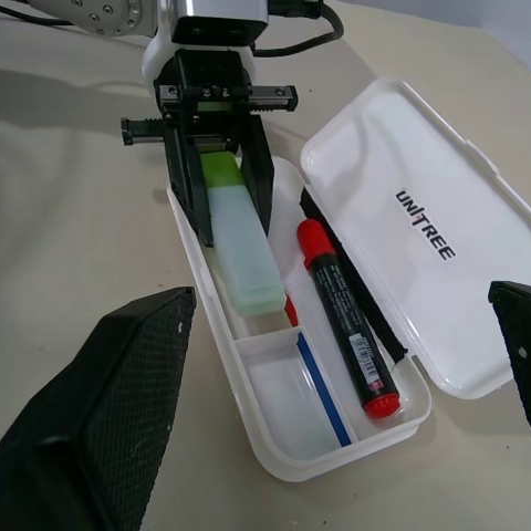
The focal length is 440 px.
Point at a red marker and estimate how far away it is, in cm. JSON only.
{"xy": [377, 393], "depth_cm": 20.8}
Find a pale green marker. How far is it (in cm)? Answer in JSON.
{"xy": [250, 270], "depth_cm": 22.4}
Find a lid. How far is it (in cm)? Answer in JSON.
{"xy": [427, 220], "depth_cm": 24.6}
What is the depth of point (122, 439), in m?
0.064
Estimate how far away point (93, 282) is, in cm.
22.5
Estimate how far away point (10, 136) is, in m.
0.279
